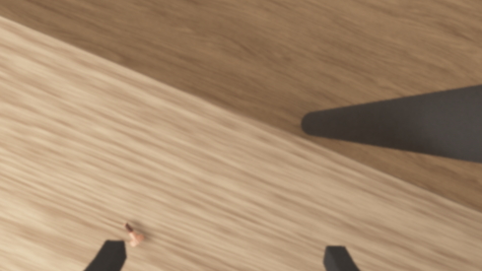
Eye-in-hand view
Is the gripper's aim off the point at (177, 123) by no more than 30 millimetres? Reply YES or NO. NO
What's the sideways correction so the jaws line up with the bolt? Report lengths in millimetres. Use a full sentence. The left/right gap between the gripper fingers and the bolt measures 98 millimetres left.
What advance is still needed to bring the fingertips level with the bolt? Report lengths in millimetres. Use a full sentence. Along where the gripper points, the separation between its tips and the bolt is 167 millimetres.
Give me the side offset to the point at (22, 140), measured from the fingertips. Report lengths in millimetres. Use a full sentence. In the left-right direction, the point at (22, 140) is displaced from the claw by 216 millimetres left.
